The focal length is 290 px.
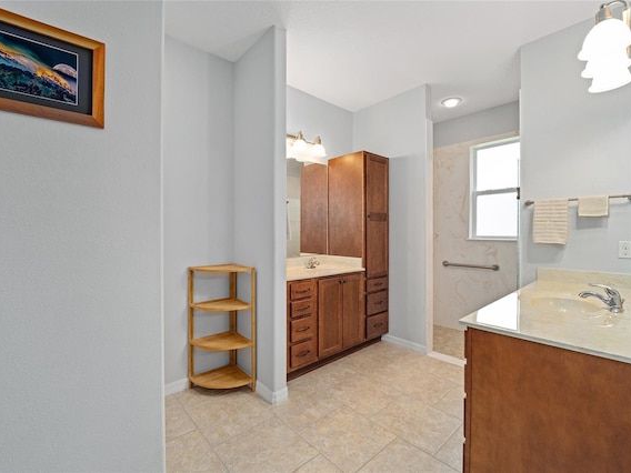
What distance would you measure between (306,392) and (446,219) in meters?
2.92

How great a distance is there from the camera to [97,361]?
1.05 meters

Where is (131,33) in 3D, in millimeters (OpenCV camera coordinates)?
(-697, -768, 1118)

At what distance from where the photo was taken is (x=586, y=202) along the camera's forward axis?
6.59ft

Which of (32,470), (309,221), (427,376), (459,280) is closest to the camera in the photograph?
(32,470)

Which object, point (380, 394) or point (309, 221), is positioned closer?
point (380, 394)

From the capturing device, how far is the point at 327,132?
3496 millimetres

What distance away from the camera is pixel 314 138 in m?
3.31

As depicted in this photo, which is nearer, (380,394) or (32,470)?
(32,470)

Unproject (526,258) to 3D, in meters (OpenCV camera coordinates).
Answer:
(1.67, 0.17, 2.32)

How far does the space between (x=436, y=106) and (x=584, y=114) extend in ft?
5.78

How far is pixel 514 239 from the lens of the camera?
3.43 meters

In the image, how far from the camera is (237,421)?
196 cm

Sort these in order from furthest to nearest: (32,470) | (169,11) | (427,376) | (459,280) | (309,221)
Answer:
1. (459,280)
2. (309,221)
3. (427,376)
4. (169,11)
5. (32,470)

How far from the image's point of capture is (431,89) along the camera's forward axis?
321 centimetres

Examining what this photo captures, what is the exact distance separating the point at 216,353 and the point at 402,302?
6.58 ft

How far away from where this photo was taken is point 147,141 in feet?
3.79

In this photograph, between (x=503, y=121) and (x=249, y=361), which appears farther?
(x=503, y=121)

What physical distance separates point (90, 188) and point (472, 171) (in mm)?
3974

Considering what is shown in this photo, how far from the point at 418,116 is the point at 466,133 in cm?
111

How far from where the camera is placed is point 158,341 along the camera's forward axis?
118cm

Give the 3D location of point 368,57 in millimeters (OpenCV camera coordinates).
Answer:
(469, -1590, 2604)

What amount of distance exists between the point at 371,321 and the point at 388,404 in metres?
1.11
